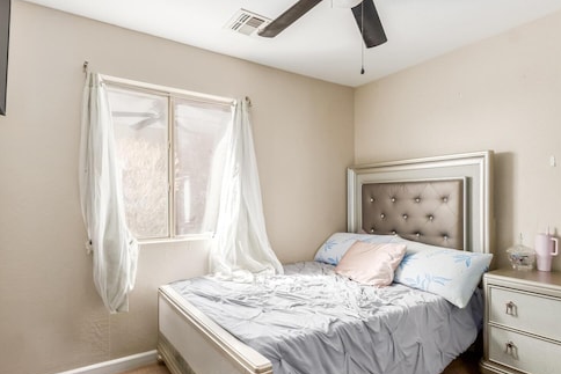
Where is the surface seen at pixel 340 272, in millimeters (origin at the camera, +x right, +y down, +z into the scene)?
(456, 649, 2545)

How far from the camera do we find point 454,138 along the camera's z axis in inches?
104

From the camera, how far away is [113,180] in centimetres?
225

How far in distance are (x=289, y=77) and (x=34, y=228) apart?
2.24m

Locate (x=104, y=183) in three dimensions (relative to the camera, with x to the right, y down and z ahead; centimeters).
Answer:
(-110, -2, 222)

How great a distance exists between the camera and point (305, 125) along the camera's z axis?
321 centimetres

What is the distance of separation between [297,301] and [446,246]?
1.28 meters

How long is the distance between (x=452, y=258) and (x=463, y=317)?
0.37 metres

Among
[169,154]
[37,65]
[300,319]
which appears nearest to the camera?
[300,319]

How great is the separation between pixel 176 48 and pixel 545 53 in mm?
2494

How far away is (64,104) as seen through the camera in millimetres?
2216

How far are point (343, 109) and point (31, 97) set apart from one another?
2.52m

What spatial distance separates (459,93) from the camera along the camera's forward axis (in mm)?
2612

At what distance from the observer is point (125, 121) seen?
8.10ft

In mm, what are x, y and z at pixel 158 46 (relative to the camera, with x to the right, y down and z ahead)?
(-862, -993, 2532)

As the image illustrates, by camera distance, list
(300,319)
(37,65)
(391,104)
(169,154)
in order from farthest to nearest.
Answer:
(391,104)
(169,154)
(37,65)
(300,319)

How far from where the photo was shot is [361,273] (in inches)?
93.8

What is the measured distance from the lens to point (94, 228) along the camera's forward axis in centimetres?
217

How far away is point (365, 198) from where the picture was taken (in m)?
3.19

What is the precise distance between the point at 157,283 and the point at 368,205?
1897 mm

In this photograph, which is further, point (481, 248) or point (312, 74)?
point (312, 74)

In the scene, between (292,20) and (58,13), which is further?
(58,13)
